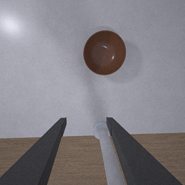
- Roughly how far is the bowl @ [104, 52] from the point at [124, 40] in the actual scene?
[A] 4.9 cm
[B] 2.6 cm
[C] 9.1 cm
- [C]
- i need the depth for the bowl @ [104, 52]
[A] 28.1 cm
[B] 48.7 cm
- [B]
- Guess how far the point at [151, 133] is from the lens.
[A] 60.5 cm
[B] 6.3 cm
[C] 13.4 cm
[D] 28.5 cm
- [A]
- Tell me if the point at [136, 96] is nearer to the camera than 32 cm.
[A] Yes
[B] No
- [B]
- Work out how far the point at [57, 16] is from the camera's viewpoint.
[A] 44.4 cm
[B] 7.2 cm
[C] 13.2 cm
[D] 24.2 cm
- [A]
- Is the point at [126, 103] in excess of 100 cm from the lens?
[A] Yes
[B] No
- [B]
